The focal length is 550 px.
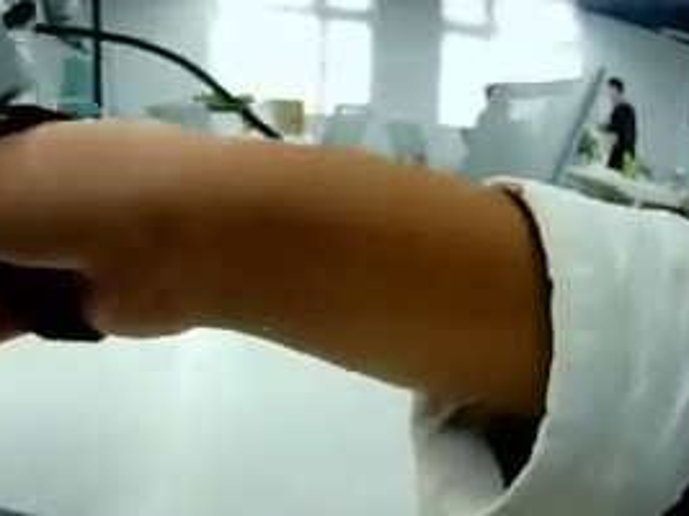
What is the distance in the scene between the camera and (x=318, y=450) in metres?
0.23

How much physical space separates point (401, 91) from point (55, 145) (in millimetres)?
5483

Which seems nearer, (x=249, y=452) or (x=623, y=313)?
(x=623, y=313)

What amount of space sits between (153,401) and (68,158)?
0.17m

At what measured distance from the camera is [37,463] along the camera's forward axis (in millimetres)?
190

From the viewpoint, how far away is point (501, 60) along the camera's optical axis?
5.36m

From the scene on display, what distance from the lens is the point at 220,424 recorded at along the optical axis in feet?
0.79

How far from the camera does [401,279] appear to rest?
128mm

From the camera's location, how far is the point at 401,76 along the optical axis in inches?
208.11

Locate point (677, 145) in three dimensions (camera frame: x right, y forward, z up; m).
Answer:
(4.040, 5.602, 1.433)

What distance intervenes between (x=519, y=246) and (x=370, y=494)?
0.12 meters

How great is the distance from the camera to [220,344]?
32.9 centimetres

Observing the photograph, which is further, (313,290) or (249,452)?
(249,452)

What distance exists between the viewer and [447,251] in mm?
128

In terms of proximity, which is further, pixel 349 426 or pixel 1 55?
pixel 349 426

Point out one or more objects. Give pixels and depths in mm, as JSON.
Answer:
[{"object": "white table", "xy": [171, 447], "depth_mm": 217}, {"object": "white sleeve cuff", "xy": [607, 359], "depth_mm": 111}]

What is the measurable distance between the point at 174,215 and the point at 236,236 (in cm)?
1.5

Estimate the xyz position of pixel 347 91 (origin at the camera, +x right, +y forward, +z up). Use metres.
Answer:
(0.070, 5.248, 1.637)
